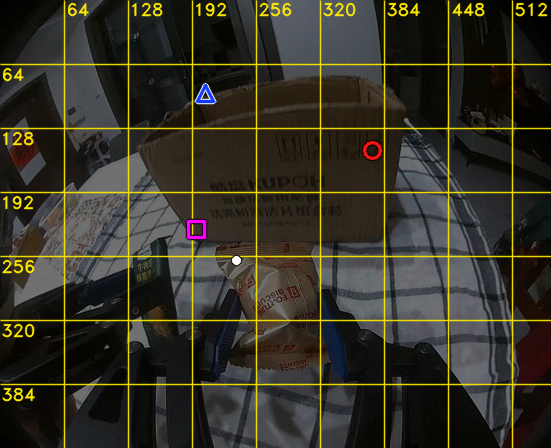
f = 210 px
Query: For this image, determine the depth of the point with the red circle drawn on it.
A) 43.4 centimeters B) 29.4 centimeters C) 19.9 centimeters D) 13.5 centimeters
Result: D
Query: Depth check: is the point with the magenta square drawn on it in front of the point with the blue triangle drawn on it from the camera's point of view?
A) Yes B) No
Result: A
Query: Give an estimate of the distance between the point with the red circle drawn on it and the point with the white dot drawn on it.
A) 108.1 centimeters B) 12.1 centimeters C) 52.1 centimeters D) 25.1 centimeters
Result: B
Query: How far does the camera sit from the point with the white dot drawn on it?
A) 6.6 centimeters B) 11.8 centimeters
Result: B
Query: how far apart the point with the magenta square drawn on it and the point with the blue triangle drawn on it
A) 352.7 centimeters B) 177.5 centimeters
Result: A
